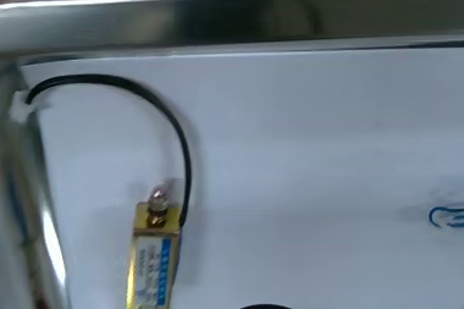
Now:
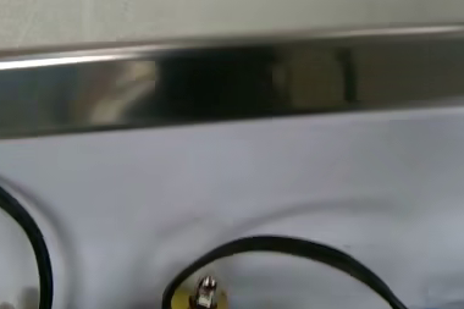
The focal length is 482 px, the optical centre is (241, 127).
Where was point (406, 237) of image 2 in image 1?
[424, 148]
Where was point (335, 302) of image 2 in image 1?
[369, 198]
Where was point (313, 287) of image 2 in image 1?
[353, 185]
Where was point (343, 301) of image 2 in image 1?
[376, 197]
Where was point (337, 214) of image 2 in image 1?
[375, 127]
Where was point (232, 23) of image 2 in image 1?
out of view
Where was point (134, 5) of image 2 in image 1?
out of view
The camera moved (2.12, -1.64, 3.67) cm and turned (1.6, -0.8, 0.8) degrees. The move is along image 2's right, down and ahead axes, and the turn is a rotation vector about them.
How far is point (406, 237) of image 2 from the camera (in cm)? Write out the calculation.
In image 1: (424, 148)
Lens distortion: small
Corrected for the turn = (424, 148) rotated by (-1.6, 0.8, -0.8) degrees = (432, 159)
Disparity in y = 159 − 237 = -78 px
Pixels from centre = 159 − 127 = 32 px
Depth = (focal length × move down − pixels from centre × move ahead) / disparity = (482 × (-1.64) − 32 × 3.67) / (-78) = (-790.48 − 117.44) / (-78) = -907.92 / (-78) = 11.6 cm
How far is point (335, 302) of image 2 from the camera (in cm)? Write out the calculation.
In image 1: (369, 198)
Lens distortion: small
Corrected for the turn = (369, 198) rotated by (-1.6, 0.8, -0.8) degrees = (378, 210)
Disparity in y = 210 − 302 = -92 px
Pixels from centre = 210 − 127 = 83 px
Depth = (focal length × move down − pixels from centre × move ahead) / disparity = (482 × (-1.64) − 83 × 3.67) / (-92) = (-790.48 − 304.61) / (-92) = -1095.09 / (-92) = 11.9 cm
